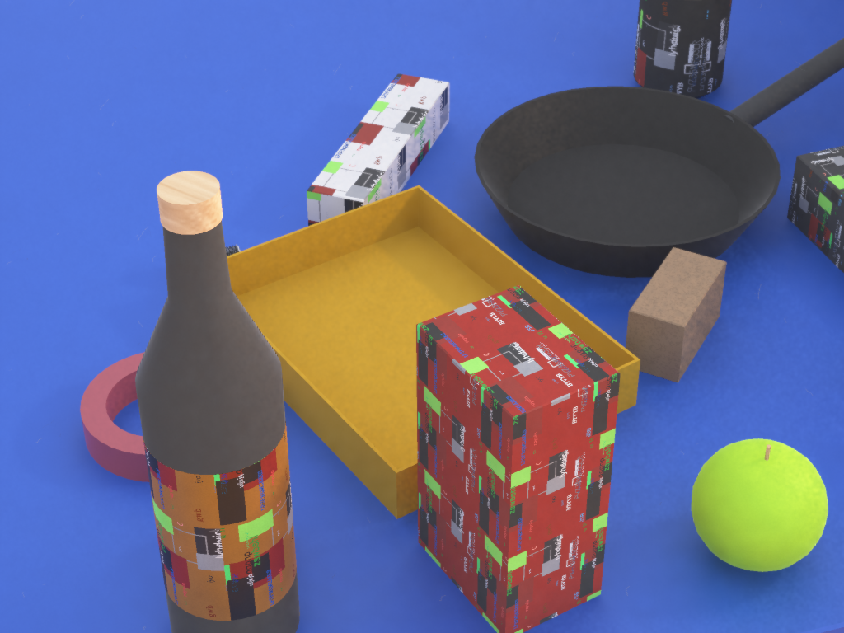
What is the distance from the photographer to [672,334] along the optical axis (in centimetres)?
110.1

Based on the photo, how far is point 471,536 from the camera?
3.045 feet

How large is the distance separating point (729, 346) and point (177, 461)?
0.479 meters

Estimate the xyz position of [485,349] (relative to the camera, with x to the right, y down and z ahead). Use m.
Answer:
(0.035, 0.018, 0.878)

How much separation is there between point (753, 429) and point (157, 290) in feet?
1.484

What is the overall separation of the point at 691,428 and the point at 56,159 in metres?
0.602

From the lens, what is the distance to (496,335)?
888 mm

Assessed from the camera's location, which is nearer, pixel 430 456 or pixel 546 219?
pixel 430 456

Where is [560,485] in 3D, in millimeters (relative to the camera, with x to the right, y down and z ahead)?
(76, 93, 885)

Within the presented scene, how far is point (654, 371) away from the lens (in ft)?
3.699

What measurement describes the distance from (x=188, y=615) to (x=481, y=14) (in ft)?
2.747

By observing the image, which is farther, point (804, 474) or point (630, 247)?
point (630, 247)

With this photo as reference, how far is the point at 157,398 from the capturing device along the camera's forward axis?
815mm

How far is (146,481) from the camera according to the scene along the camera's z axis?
1046 millimetres

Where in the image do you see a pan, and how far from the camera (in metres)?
(636, 171), 1.338 metres

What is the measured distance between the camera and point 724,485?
3.106ft

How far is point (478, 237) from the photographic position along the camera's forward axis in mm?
1202

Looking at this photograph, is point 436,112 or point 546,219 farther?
point 436,112
